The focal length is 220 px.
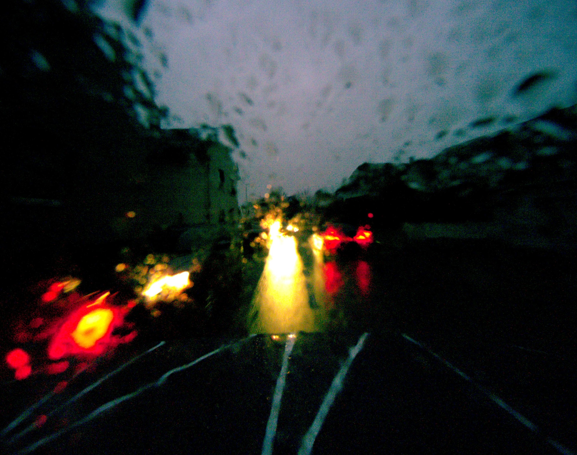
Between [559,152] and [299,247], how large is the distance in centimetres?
1709

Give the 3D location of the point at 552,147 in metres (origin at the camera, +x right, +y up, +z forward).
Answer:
(17.00, 5.14, 13.50)

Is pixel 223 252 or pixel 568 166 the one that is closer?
pixel 223 252

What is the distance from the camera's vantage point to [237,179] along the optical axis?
20648 mm

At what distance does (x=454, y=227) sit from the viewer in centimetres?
984

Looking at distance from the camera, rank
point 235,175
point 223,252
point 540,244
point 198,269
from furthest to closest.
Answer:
point 235,175 > point 540,244 > point 223,252 > point 198,269

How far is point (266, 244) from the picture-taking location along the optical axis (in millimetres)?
13683

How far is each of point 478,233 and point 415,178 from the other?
16.6 metres

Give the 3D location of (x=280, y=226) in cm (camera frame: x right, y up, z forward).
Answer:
(-83, 18, 2414)

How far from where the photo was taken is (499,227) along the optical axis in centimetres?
947

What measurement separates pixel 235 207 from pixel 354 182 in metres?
21.6

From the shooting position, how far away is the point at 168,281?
2.88 m

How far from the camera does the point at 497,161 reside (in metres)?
15.7

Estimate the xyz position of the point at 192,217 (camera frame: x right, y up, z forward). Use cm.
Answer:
(-574, 60, 1315)

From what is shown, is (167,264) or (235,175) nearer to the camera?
(167,264)

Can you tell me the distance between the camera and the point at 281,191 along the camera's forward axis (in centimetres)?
6392

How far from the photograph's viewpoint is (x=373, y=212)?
1403cm

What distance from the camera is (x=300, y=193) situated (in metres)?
48.3

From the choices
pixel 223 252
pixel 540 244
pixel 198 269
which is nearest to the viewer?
pixel 198 269

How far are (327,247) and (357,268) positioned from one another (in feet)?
4.33

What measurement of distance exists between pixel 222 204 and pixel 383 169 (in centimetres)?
2741

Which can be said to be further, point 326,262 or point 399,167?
point 399,167

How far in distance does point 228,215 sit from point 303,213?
33.3 meters
